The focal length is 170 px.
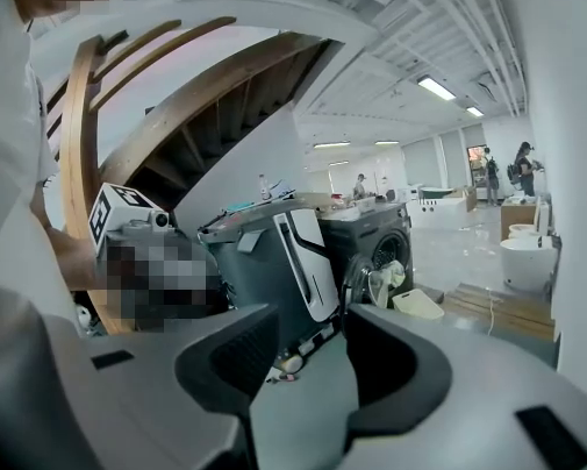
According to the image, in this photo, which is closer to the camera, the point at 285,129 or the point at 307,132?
the point at 285,129

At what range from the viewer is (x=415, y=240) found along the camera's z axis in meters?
3.101

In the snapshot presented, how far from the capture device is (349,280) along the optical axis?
788 millimetres

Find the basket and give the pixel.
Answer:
(419,303)

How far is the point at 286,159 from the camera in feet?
7.454

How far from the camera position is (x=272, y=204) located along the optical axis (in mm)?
1012

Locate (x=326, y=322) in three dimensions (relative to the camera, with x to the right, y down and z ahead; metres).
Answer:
(0.220, 0.624, 1.168)

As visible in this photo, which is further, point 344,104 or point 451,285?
point 344,104

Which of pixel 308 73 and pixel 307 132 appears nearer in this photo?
pixel 308 73

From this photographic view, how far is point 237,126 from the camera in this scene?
1571mm

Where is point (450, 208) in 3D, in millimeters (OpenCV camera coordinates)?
(3259, -499, 2822)

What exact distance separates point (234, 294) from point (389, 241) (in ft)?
3.898

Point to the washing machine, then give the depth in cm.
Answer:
(387, 243), 127.7 cm

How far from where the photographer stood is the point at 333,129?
385.1 cm

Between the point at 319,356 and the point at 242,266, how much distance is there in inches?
32.83

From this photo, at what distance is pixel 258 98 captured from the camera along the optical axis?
135.7 centimetres

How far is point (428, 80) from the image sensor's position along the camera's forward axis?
4.449 ft

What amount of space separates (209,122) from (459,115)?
230.80 inches

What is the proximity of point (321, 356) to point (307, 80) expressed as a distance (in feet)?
9.058
